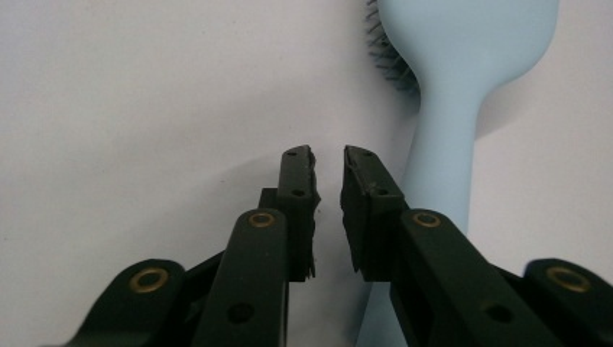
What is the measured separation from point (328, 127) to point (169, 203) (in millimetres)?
70

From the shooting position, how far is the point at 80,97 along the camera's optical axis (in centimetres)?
12.2

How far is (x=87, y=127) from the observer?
0.393 ft

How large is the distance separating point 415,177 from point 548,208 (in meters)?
0.08

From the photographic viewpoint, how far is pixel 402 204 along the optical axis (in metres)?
0.08

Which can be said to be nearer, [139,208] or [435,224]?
[435,224]

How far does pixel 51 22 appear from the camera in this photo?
129 mm

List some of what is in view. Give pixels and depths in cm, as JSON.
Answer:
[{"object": "hairbrush", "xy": [447, 109], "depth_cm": 10.9}]

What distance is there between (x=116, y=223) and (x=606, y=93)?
23.1 centimetres

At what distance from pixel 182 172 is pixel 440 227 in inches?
3.65

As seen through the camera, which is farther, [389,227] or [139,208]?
[139,208]

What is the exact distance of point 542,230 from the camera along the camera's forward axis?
0.13m

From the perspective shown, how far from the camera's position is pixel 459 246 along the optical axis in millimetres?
64

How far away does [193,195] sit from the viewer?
0.12 m

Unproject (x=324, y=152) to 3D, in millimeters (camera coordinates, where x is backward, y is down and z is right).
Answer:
(-129, -8, 8)

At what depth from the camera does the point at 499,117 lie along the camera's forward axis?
0.474 ft

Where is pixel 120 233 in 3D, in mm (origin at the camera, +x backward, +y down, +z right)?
(-111, 22, -66)

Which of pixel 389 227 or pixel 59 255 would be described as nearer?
pixel 389 227
